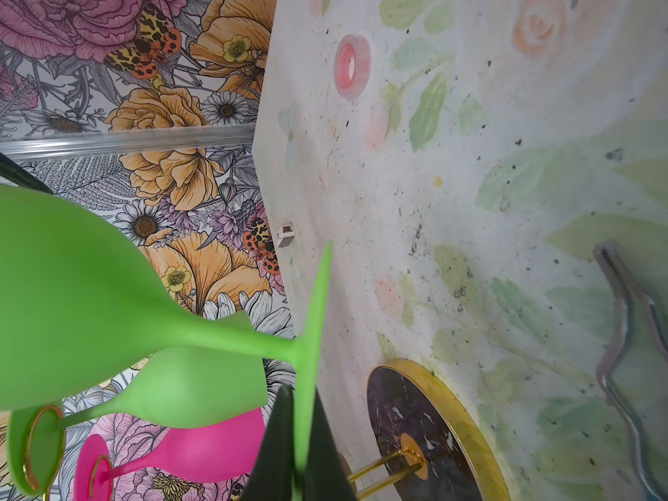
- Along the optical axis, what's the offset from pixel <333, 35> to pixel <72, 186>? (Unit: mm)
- by 283 millimetres
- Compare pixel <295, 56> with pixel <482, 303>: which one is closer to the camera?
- Looks like pixel <482, 303>.
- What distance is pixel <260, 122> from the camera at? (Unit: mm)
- That's 629 millimetres.
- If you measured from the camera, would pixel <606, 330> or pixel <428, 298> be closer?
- Pixel <606, 330>, it seems.
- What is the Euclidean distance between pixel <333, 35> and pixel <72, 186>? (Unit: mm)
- It's about 688 millimetres.
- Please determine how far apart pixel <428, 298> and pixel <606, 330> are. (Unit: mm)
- Approximately 114 millimetres.
